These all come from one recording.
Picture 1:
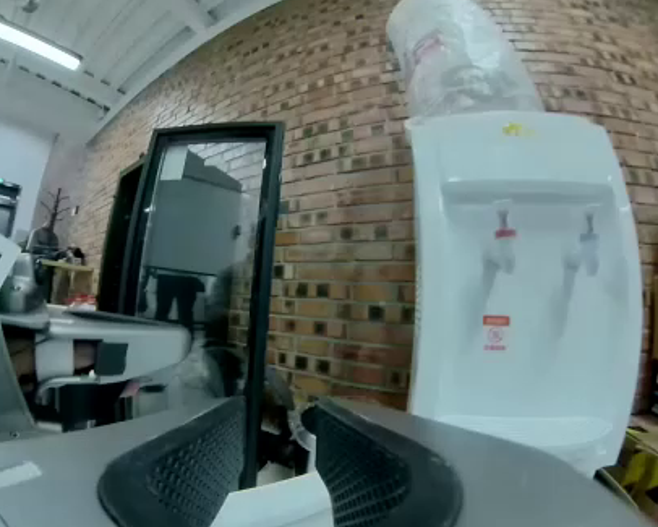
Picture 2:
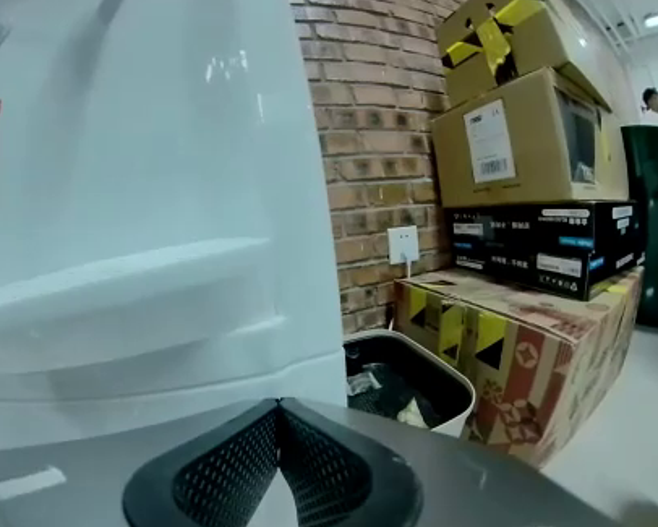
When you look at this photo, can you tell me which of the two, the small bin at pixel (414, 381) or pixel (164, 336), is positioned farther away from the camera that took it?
small bin at pixel (414, 381)

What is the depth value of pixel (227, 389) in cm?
9.7

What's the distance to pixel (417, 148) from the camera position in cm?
60.5

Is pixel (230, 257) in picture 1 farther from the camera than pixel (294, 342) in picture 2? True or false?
true

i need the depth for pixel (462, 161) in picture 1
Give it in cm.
28.7

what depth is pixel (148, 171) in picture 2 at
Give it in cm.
9.6

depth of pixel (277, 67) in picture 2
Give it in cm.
9.1

